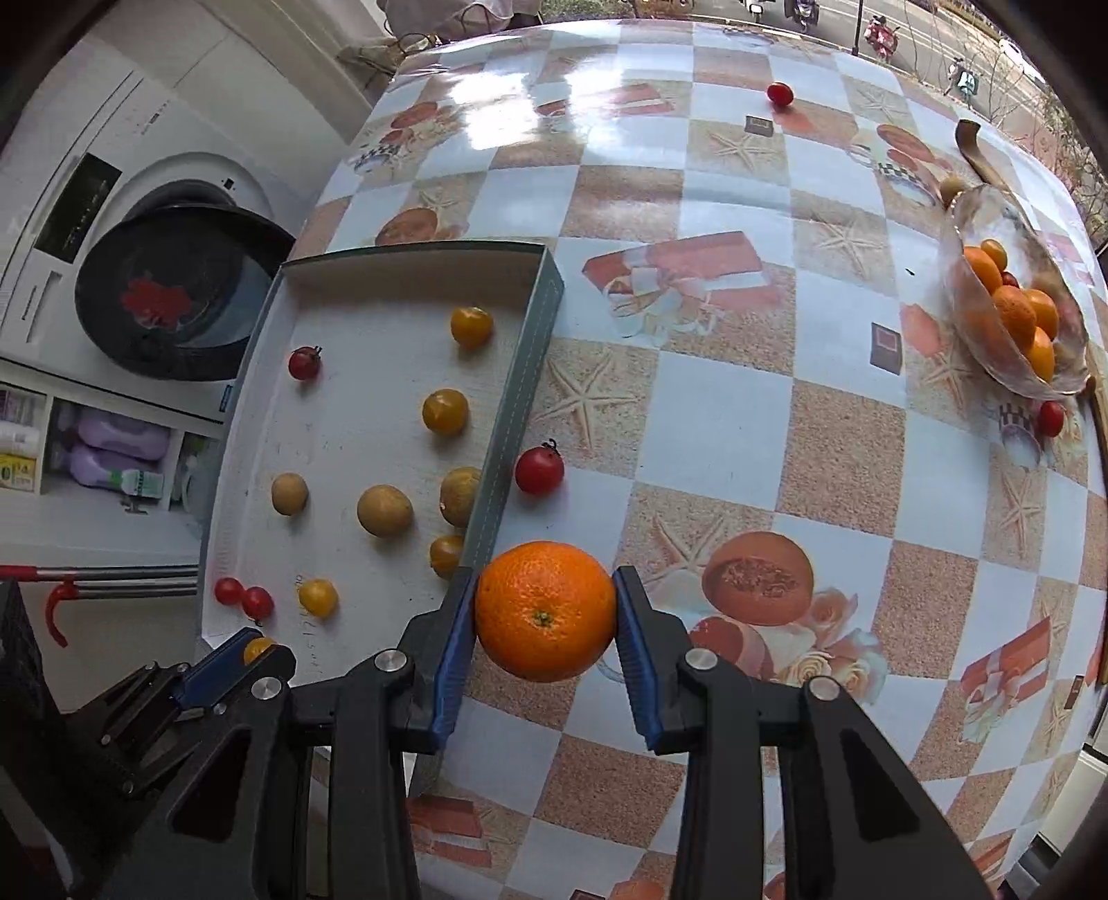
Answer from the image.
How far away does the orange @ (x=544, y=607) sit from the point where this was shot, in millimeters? 95 mm
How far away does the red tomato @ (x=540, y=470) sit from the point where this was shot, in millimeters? 184 mm
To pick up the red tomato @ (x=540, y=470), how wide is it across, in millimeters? 22 mm
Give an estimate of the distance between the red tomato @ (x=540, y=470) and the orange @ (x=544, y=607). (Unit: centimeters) 9.5 cm
